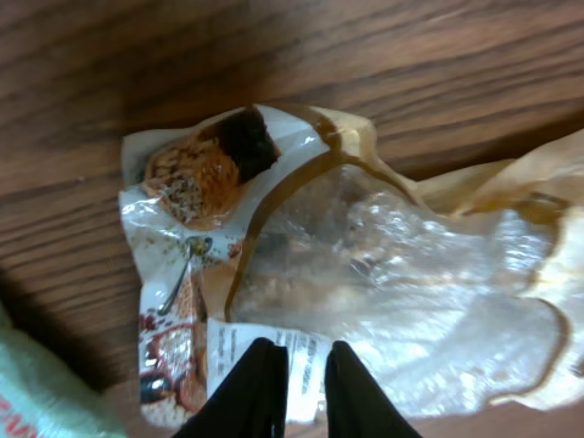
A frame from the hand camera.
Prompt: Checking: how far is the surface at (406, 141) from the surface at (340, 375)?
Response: roughly 3.5 inches

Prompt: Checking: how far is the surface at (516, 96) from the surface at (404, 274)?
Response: roughly 2.9 inches

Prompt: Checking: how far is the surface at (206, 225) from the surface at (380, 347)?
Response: roughly 2.9 inches

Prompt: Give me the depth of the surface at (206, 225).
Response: roughly 4.6 inches

